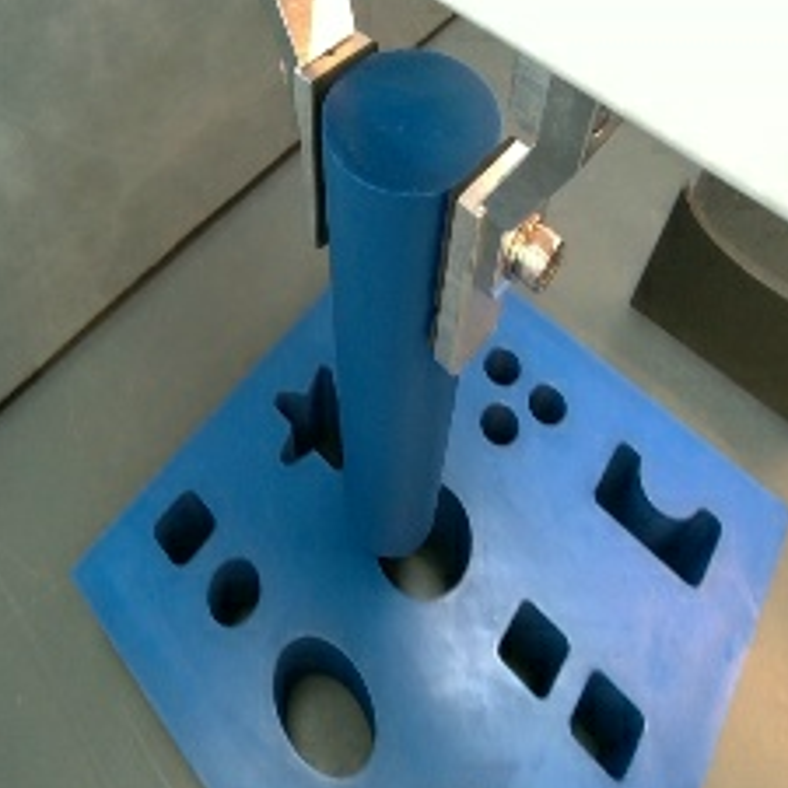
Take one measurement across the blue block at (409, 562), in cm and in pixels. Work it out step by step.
Physical span ~ 30.4 cm
Opposite edges: (82, 562), (775, 562)
Span in the image = 775 - 82 = 693 px
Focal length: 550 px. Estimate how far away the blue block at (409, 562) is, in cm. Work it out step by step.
Distance from the camera = focal length * physical span / span in the image = 550 * 30.4 / 693 = 24.1 cm
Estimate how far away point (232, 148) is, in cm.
40.3
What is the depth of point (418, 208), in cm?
11.5
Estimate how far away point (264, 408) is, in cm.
27.3
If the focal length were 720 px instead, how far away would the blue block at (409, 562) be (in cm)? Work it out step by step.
Distance from the camera = focal length * physical span / span in the image = 720 * 30.4 / 693 = 31.6 cm
